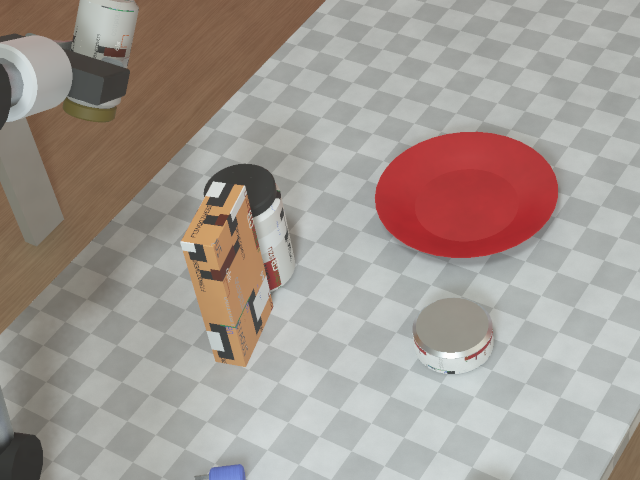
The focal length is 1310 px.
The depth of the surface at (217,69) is 3.3 m.
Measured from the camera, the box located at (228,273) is 1.3 m away.
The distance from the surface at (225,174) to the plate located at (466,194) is 0.3 m.
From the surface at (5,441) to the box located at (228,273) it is 0.3 m.
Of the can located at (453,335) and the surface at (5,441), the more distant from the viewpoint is the can located at (453,335).
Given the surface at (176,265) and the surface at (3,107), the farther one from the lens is the surface at (176,265).
